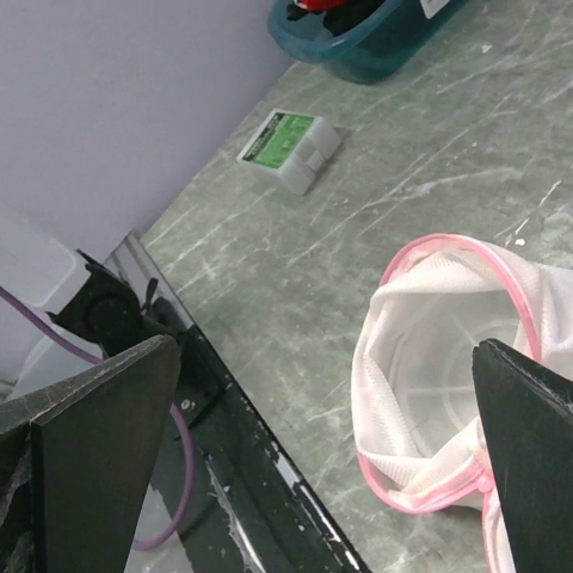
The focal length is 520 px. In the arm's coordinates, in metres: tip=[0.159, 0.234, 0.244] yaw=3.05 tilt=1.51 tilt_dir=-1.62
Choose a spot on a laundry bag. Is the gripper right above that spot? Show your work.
Laundry bag: at (461, 295)
Where the gripper would land: (550, 507)
Gap right in the picture ≈ -0.017 m
Gap up in the picture ≈ 0.131 m
Picture right, in the arm's axes = (cos(yaw), sin(yaw)) = (cos(3.05), sin(3.05)) = (-0.996, 0.091)
Picture up, in the arm's axes = (-sin(yaw), cos(yaw)) = (-0.091, -0.996)
Move = gap right * picture right + gap up * picture up = -0.017 * (-0.996, 0.091) + 0.131 * (-0.091, -0.996) = (0.005, -0.132) m
Goal = tip + move = (0.159, 0.234) + (0.005, -0.132) = (0.164, 0.102) m
Length of the move = sqrt(0.005^2 + (-0.132)^2) = 0.132 m
Lined up (within 0.02 m)? 0.132 >= 0.02, so no
